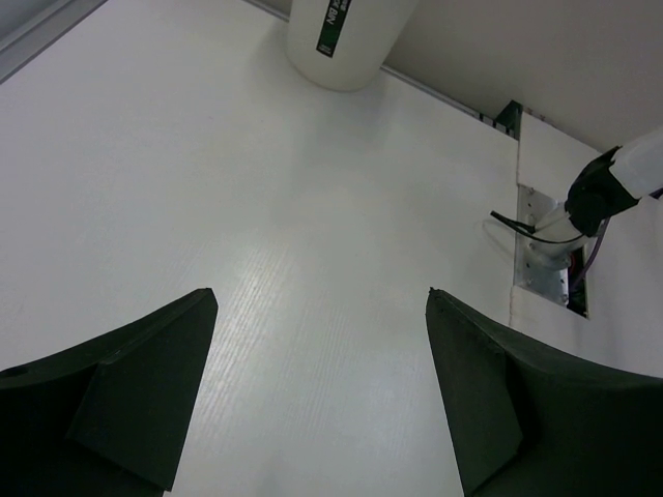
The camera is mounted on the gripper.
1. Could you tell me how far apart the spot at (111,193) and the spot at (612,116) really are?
Straight line: 86.1 cm.
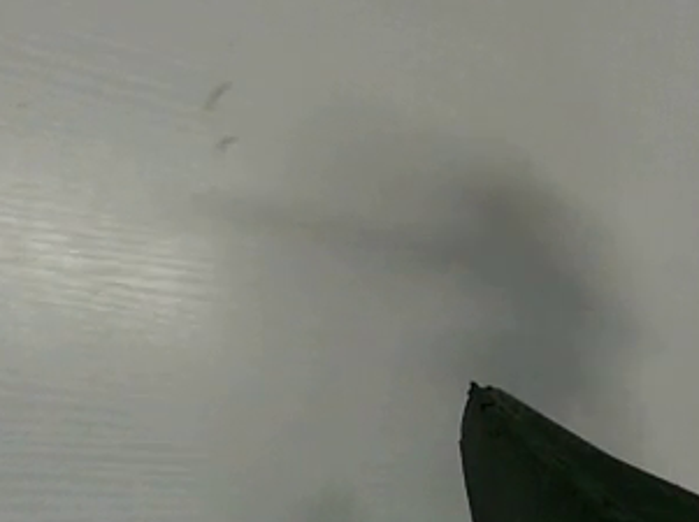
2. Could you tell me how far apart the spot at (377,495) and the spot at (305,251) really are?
Straight line: 11.4 cm.
